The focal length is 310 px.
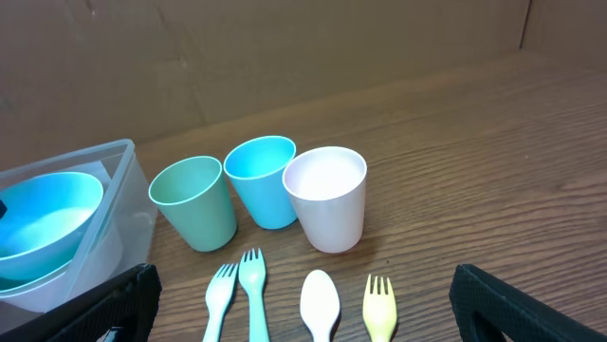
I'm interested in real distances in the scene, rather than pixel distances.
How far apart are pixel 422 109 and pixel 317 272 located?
0.353 m

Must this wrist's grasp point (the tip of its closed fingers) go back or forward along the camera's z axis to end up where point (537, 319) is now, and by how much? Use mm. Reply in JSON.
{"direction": "back", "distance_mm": 33}

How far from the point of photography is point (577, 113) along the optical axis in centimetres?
41.8

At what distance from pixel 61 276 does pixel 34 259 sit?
4.5 centimetres

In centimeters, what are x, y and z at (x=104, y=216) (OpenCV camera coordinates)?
(-17.6, 4.2, 27.5)

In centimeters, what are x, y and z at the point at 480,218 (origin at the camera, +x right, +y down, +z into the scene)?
(17.9, 4.8, 30.4)

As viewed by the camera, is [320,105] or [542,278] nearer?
[542,278]

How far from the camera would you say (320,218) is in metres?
0.263

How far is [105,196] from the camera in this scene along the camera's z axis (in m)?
0.293

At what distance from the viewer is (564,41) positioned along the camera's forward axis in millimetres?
551

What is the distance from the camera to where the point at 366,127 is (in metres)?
0.491

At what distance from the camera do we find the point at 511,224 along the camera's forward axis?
11.45 inches

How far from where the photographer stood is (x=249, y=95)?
1.954 ft

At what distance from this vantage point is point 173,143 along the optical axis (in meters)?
0.579

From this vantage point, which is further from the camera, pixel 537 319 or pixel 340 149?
pixel 340 149

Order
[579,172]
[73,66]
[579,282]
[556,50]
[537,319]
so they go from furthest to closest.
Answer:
[556,50] → [73,66] → [579,172] → [579,282] → [537,319]

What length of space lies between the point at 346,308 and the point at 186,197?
0.209 meters

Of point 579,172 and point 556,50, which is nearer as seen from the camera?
point 579,172

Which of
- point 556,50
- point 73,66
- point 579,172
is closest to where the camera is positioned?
point 579,172

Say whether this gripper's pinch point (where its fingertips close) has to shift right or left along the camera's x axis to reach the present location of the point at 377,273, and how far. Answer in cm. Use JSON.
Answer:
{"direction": "right", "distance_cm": 7.0}

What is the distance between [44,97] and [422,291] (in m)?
0.660

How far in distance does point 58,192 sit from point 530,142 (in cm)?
57.4

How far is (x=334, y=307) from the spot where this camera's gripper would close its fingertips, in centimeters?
17.2

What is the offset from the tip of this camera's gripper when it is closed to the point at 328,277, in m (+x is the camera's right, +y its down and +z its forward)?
(0.024, 0.060, 0.173)

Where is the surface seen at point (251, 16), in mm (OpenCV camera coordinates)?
(-83, -260, 522)

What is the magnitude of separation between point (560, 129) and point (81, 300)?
512mm

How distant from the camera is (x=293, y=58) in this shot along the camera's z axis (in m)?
0.572
